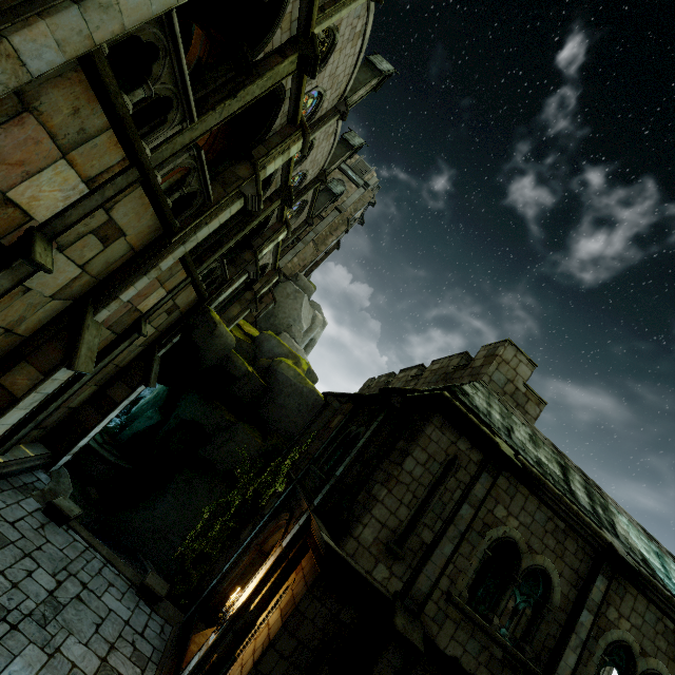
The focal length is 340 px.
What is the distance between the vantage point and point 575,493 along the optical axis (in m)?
9.26

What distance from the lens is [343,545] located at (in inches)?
286

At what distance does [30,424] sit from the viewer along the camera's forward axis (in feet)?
34.3

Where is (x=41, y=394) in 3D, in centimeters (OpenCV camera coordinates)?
(-733, 143, 837)

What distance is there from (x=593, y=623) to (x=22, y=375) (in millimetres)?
14571

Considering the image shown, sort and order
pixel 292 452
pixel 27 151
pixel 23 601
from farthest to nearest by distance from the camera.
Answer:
pixel 292 452 > pixel 23 601 > pixel 27 151

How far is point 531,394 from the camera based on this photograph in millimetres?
10758

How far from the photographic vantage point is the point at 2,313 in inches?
275

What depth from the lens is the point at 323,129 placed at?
19.0 metres

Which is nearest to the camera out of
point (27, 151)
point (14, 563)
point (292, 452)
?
point (27, 151)

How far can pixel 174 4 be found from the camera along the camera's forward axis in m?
4.93

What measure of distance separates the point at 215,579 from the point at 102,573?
350cm

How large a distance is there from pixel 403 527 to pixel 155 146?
979 cm

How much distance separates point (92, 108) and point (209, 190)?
154 inches

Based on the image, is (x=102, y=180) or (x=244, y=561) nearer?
(x=102, y=180)

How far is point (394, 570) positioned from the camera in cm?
739

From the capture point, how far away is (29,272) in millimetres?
6352

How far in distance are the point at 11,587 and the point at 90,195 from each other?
9.17 meters

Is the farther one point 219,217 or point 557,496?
point 219,217

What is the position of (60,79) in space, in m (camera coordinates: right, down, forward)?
(-3.93, -3.66, 4.79)

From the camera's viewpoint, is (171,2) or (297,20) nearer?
(171,2)

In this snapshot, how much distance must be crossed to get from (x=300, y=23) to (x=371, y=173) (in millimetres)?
32310

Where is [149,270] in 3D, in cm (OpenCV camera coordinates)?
(-516, -184, 925)
